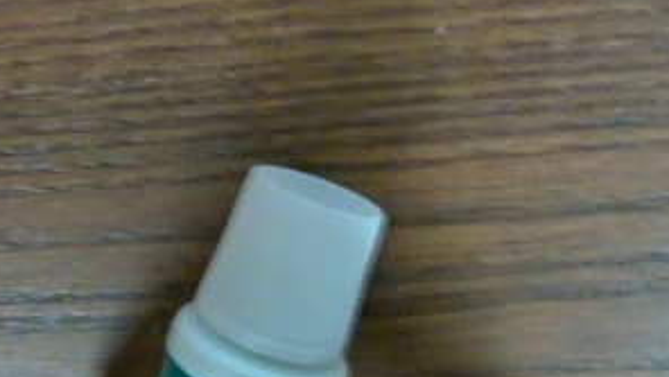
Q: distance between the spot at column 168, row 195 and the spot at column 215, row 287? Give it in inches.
0.9 inches

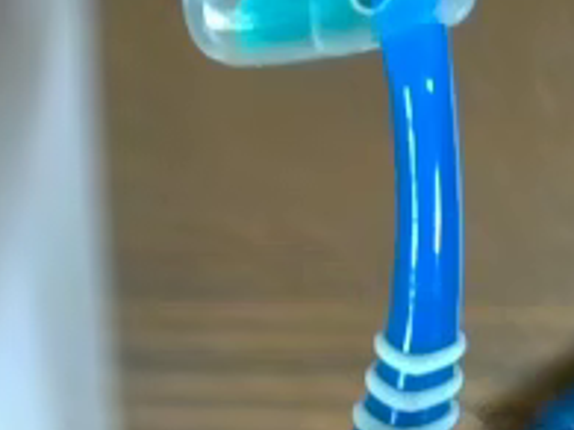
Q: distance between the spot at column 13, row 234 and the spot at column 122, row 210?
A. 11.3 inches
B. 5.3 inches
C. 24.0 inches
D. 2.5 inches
D. 2.5 inches

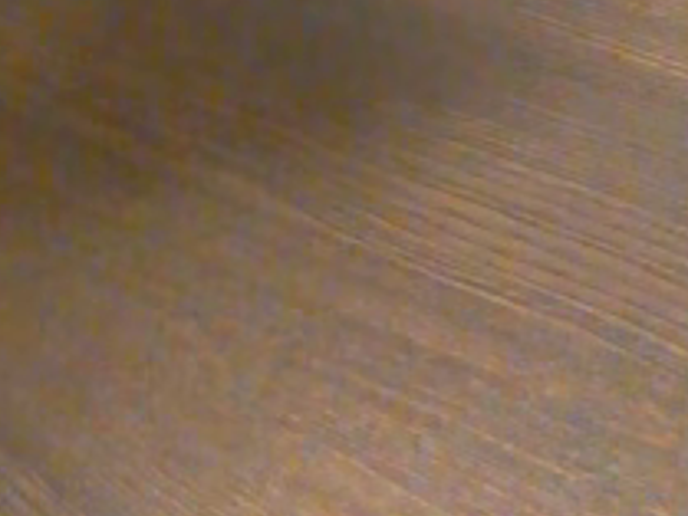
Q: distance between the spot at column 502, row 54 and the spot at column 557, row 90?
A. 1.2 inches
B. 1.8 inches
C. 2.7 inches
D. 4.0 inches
A. 1.2 inches

